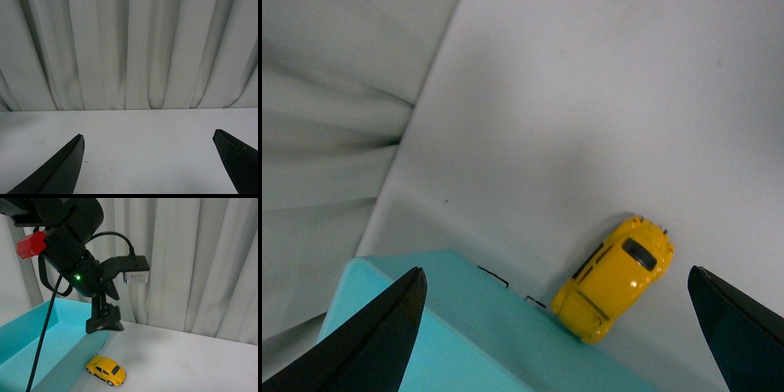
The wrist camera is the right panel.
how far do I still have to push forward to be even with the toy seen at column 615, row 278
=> 3.6 inches.
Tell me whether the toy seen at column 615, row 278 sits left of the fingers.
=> No.
